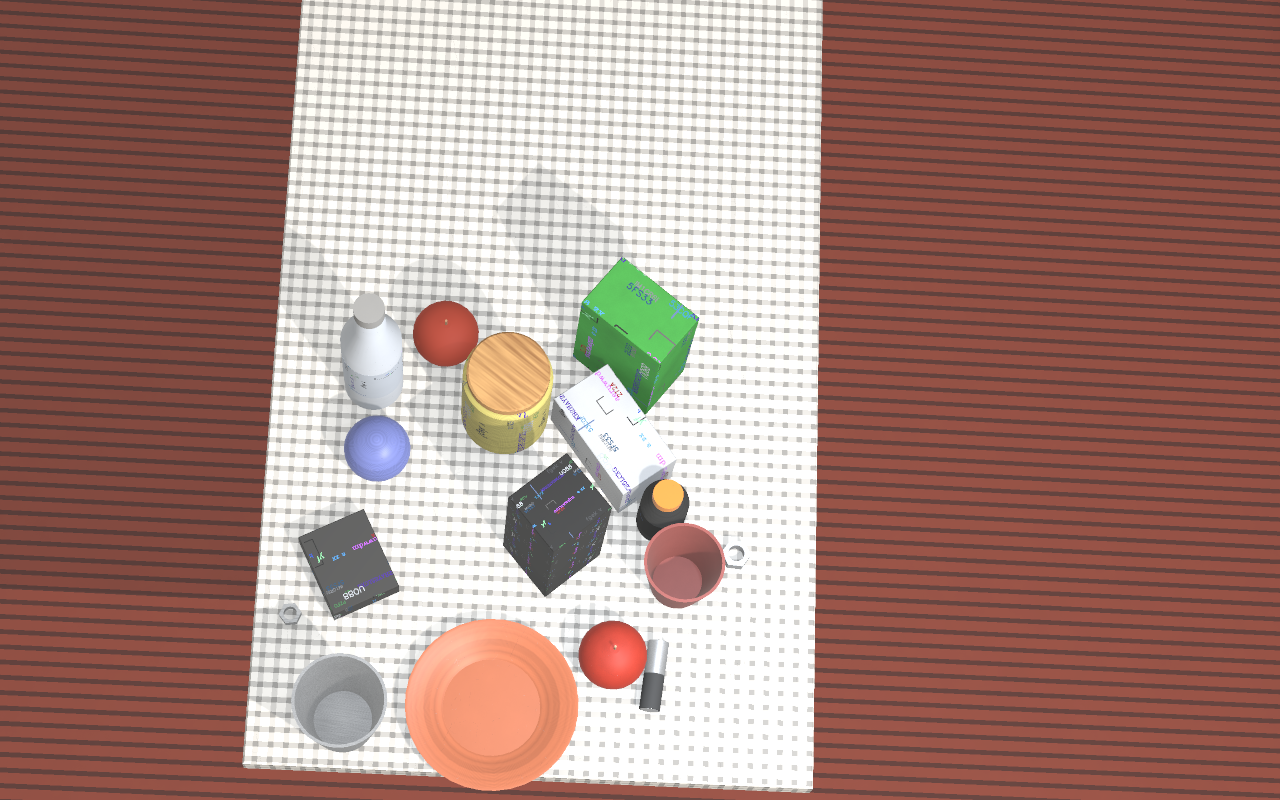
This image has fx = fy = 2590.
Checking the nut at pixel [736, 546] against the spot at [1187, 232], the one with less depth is the nut at pixel [736, 546].
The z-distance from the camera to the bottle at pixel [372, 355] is 250 cm.
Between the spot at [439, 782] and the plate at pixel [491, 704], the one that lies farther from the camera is the spot at [439, 782].
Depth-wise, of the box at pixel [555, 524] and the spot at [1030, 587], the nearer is the box at pixel [555, 524].
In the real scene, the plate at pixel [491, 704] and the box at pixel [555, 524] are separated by 24 cm, point to point.
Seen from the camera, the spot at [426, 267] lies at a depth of 270 cm.
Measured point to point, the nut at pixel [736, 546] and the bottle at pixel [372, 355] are 42 cm apart.
